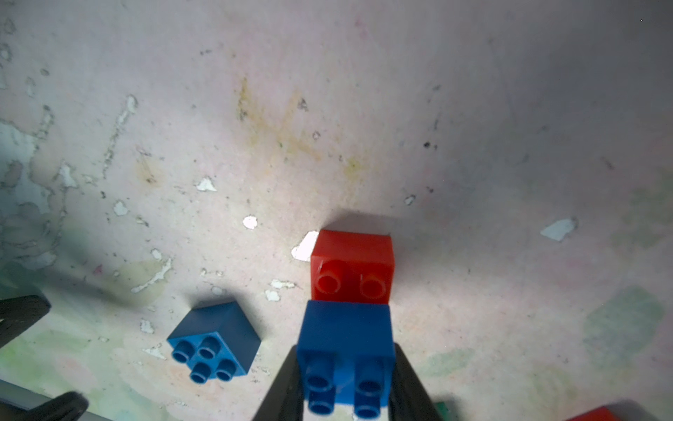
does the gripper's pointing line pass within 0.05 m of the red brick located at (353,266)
yes
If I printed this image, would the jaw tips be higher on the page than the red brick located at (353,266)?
no
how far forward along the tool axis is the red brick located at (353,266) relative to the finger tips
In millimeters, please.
7 mm
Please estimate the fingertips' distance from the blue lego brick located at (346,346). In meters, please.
0.023 m
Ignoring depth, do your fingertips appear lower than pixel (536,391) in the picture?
no
